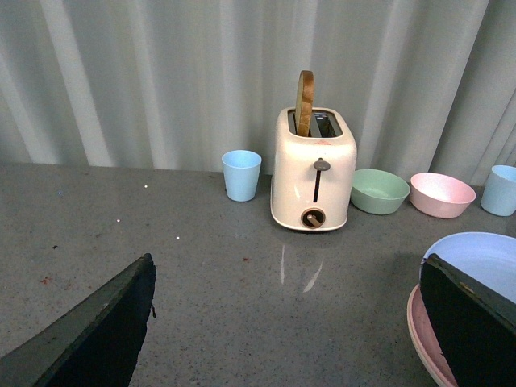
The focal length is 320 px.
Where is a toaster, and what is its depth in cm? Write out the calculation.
Pixel: (314, 165)
Edges: (274, 166), (353, 172)
Span in pixels = √((353 − 274)² + (172 − 166)²) = 79 px
Actual span ≈ 12.6 cm
Depth = focal length × actual span / span in pixels = 320 × 12.6 / 79 = 51.0 cm
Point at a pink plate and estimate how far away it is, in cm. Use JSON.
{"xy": [425, 342], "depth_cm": 37.5}
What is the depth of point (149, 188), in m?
0.698
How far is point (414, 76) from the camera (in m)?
0.648
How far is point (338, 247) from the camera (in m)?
0.547
